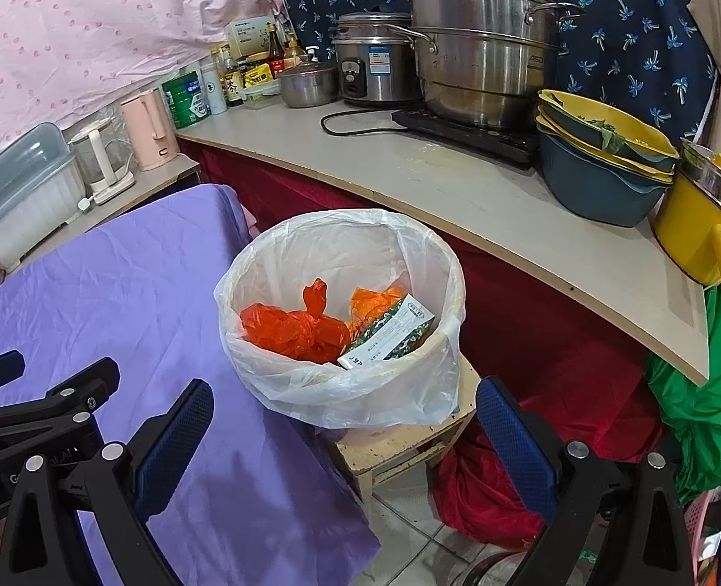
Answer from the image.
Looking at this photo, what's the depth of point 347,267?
Around 45.8 cm.

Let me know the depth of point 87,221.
60.9 cm, roughly.

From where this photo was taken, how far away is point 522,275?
32.6 cm.

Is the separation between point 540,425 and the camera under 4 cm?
No.

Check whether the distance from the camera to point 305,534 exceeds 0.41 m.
No.

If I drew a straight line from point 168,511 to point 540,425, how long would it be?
That's roughly 27.8 cm.

